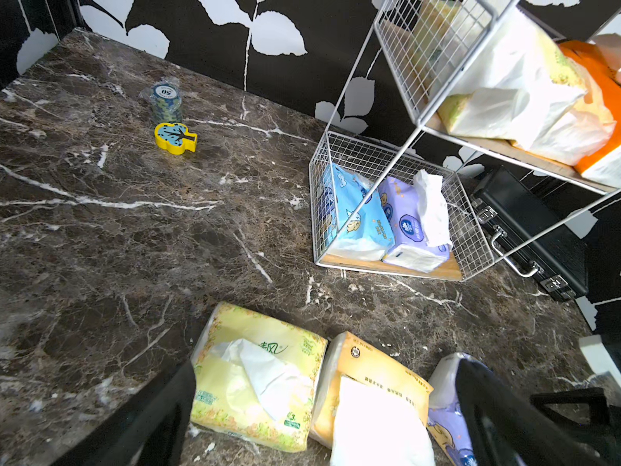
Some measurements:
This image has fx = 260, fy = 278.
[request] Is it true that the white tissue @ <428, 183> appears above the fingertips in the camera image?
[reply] Yes.
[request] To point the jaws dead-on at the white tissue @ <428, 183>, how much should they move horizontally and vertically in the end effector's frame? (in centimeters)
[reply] Go 16.2cm to the right and 4.8cm down.
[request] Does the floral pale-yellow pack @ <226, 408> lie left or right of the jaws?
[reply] Left, that's it.
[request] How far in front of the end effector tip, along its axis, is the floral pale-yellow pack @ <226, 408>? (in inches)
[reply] 2.7in in the pointing direction.
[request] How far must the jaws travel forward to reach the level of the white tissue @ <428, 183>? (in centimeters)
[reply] Around 35.1cm to go.
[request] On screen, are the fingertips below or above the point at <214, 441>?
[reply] The fingertips appear above the point at <214, 441> in the photo.
